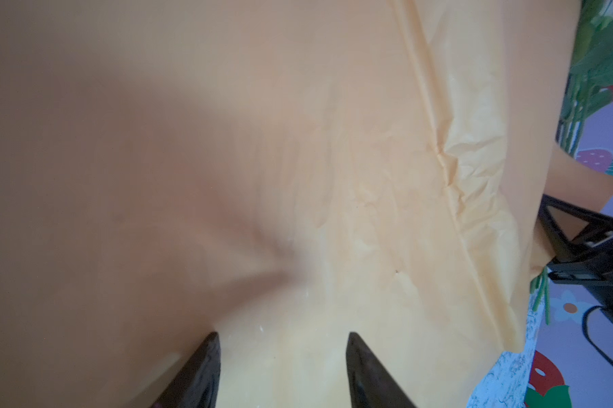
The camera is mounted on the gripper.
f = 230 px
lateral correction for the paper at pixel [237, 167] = left
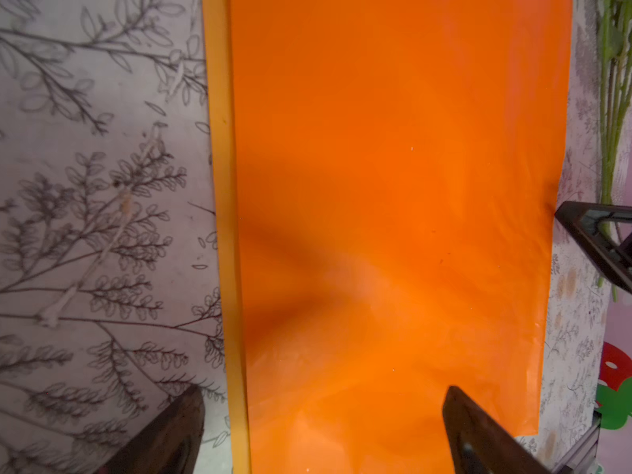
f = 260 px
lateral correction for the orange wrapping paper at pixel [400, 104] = right
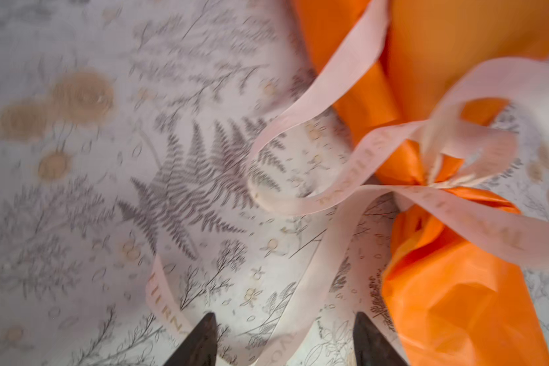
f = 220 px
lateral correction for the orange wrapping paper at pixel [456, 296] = right
